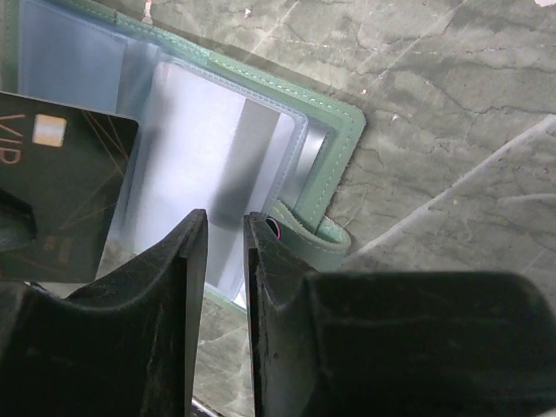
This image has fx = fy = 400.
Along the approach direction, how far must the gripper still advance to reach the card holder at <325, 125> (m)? About 0.016m, forward only.
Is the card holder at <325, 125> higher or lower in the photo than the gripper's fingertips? The card holder at <325, 125> is higher in the photo.
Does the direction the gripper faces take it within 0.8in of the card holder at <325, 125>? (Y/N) N
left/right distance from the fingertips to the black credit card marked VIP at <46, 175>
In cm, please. Best guess: 6.4cm left.
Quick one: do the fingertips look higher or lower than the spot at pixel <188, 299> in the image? The fingertips are higher in the image.
